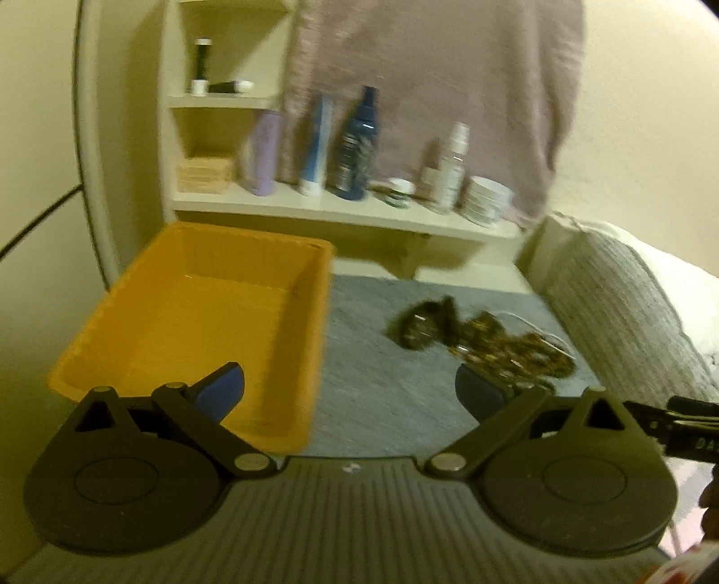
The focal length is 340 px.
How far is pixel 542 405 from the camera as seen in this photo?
75 millimetres

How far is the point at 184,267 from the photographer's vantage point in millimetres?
379

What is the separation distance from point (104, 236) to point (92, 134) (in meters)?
0.171

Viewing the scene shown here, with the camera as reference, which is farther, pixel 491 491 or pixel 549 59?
pixel 549 59

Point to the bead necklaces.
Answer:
(494, 346)

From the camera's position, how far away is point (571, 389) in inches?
13.12

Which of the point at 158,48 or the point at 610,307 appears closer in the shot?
the point at 158,48

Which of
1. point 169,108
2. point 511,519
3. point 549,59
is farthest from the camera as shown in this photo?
point 549,59

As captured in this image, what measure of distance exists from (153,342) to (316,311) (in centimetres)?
17.8

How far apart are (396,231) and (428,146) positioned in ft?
0.453

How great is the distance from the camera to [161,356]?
0.948 feet

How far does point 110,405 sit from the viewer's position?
0.224 ft

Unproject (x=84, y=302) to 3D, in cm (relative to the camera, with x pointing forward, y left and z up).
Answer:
(40.4, 42.1, -2.3)

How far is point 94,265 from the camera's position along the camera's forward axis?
0.421 m

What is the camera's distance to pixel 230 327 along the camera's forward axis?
0.338 meters

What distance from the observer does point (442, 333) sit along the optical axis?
378mm

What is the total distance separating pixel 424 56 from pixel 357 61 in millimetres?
87

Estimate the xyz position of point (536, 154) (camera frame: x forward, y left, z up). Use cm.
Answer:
(41.7, -28.1, 20.2)
